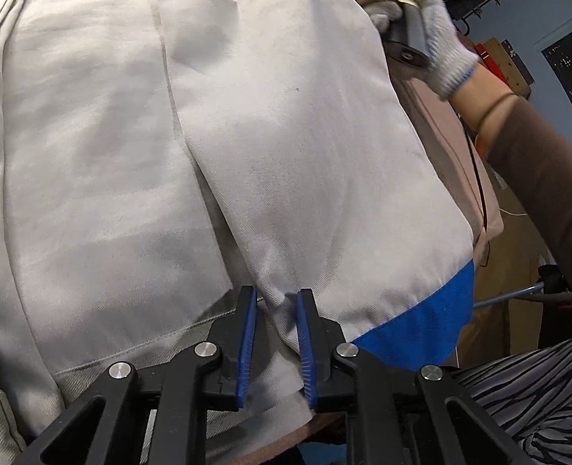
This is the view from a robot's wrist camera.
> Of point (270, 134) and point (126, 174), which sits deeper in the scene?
point (270, 134)
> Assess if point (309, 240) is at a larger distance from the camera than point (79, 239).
yes
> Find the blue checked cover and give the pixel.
not in view
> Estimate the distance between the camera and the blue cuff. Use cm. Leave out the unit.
16.0
